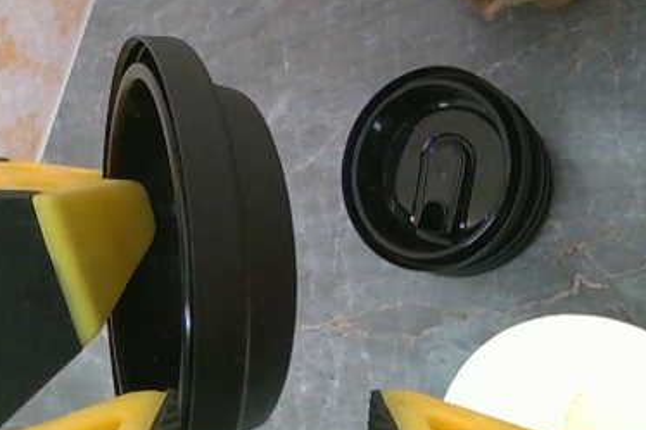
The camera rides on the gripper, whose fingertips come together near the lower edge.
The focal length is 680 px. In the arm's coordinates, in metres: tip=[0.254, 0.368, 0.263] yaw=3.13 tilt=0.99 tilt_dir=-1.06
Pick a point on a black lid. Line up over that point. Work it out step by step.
Black lid: at (446, 168)
Where the gripper would land: (636, 416)
Error right in the picture ≈ -0.052 m
Error up in the picture ≈ 0.106 m
Picture right, in the arm's axes = (cos(yaw), sin(yaw)) = (cos(3.13), sin(3.13)) = (-1.000, 0.012)
Picture up, in the arm's axes = (-sin(yaw), cos(yaw)) = (-0.012, -1.000)
Move = error right × picture right + error up × picture up = -0.052 × (-1.000, 0.012) + 0.106 × (-0.012, -1.000) = (0.051, -0.107) m
Target = tip + move = (0.254, 0.368) + (0.051, -0.107) = (0.305, 0.261) m
Distance to move = √(0.051² + (-0.107)²) = 0.119 m
Lined up before moving (within 0.02 m)? 0.119 ≥ 0.02, so no
